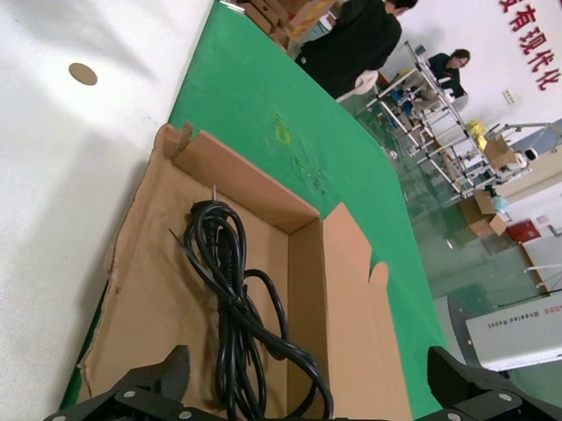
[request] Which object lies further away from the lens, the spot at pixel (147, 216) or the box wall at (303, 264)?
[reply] The box wall at (303, 264).
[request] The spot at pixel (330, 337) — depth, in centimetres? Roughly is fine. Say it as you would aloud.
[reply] Thirty-three centimetres.
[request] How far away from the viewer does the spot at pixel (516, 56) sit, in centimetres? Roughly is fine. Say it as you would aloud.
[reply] Four hundred fifty-nine centimetres.
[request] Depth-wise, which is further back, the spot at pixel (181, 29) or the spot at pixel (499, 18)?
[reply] The spot at pixel (499, 18).
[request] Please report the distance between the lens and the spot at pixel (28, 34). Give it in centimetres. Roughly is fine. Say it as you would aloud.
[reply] Thirty-one centimetres.
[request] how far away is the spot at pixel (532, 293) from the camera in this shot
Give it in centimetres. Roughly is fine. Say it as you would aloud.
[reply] Five hundred twenty centimetres.
